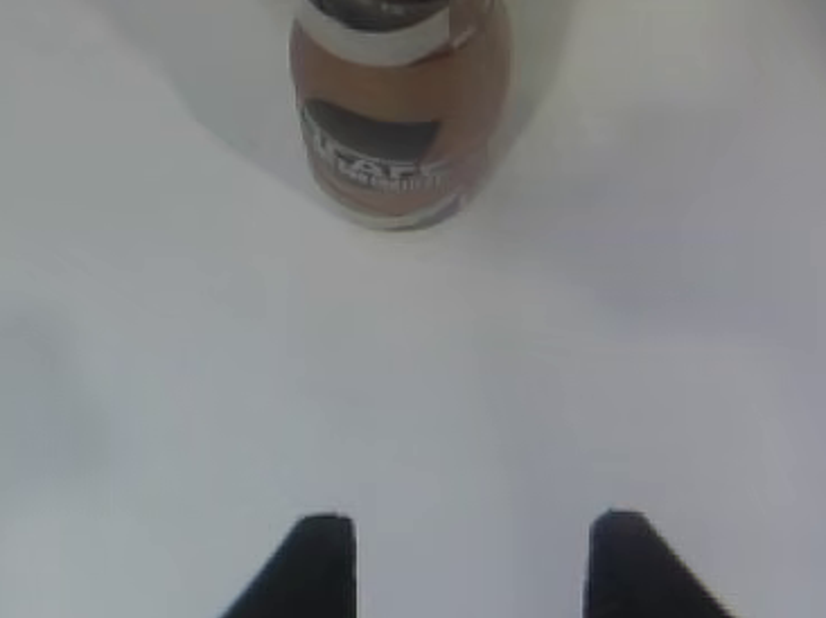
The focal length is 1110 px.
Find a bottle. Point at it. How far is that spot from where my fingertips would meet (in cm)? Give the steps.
Where the fingertips would meet: at (471, 594), depth ≈ 12.0 cm
Bottle: at (400, 32), depth ≈ 24.0 cm
Ahead = object depth - fingertip depth = 24.0 - 12.0 = 12.0 cm
Right of the fingertips ≈ -1.3 cm
Down from the fingertips ≈ -9.0 cm
Distance = √(ahead² + right² + down²) = √(12.0² + (-1.3)² + (-9.0)²) = 15.1 cm
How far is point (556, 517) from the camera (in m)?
0.34
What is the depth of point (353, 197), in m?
0.32
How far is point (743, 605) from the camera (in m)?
0.33
